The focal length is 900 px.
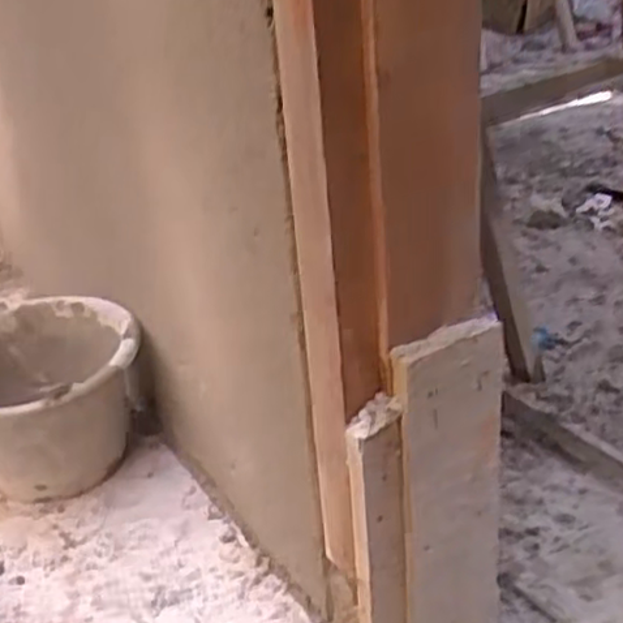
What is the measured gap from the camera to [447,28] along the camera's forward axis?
22.82 inches

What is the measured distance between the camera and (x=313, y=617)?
0.824 metres

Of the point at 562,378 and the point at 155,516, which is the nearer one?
the point at 155,516

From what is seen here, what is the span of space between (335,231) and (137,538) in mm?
484

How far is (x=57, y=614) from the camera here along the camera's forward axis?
0.867 metres

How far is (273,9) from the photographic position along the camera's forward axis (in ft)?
1.911

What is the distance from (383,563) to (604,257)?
1225 mm

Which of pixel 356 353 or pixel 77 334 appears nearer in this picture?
pixel 356 353

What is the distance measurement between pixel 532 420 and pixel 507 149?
1432mm

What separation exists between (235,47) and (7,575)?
1.954ft

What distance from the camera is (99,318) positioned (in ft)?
3.564

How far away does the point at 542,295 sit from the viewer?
5.636ft

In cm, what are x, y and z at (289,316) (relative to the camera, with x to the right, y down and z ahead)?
(-1.7, 0.4, 69.4)

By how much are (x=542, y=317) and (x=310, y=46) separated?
1.176 m

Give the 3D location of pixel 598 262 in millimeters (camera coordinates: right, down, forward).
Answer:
(561, -94, 1775)

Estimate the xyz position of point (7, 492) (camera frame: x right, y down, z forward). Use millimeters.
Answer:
(-360, 213, 1045)

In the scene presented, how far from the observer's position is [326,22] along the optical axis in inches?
22.11

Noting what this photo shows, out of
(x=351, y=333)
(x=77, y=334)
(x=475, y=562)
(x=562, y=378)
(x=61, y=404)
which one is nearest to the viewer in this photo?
(x=351, y=333)

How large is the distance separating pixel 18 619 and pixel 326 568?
318 millimetres

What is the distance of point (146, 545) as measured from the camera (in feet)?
3.069

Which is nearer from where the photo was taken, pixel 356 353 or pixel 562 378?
pixel 356 353

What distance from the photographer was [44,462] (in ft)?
3.244

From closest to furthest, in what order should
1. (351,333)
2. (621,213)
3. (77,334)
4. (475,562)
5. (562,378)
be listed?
1. (351,333)
2. (475,562)
3. (77,334)
4. (562,378)
5. (621,213)
